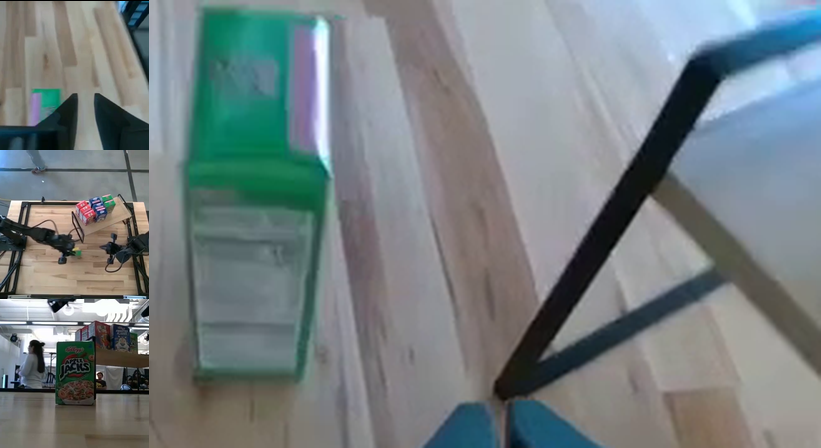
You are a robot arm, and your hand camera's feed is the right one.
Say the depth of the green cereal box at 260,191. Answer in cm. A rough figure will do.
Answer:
about 23 cm
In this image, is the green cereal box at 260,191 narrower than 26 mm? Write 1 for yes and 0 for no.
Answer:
0
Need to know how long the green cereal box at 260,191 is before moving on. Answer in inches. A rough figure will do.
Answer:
about 5 in
